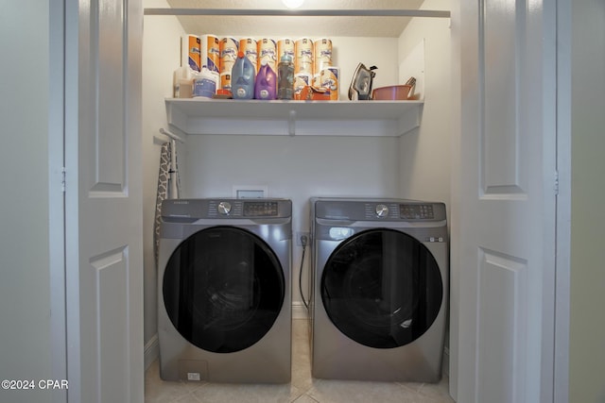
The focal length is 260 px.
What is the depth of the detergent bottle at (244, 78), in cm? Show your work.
Edge pixels: (242, 51), (242, 99)
Actual size ≈ 29.0 cm
Size in pixels = 99 - 51 = 48 px
Distance from the camera = focal length × actual size / size in pixels = 260 × 29.0 / 48 = 157.1 cm
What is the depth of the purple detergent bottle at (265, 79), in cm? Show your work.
Edge pixels: (266, 63), (265, 100)
Actual size ≈ 22.8 cm
Size in pixels = √((266 - 265)² + (100 - 63)²) = 37 px
Distance from the camera = focal length × actual size / size in pixels = 260 × 22.8 / 37 = 160.2 cm
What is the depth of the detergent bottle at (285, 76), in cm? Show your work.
Edge pixels: (285, 53), (285, 99)
Actual size ≈ 28.2 cm
Size in pixels = 99 - 53 = 46 px
Distance from the camera = focal length × actual size / size in pixels = 260 × 28.2 / 46 = 159.4 cm
